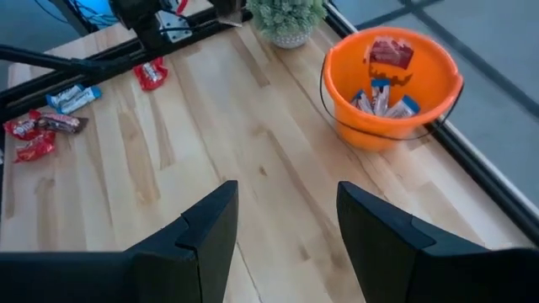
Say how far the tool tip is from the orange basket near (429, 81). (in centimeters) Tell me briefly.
37.5 cm, roughly.
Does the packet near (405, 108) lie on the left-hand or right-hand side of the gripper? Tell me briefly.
Looks like right.
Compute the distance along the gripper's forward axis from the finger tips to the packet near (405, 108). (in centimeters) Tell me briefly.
32.2 cm or so.
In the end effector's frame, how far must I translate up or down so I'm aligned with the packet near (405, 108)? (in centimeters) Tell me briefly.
Move 3.4 cm down.
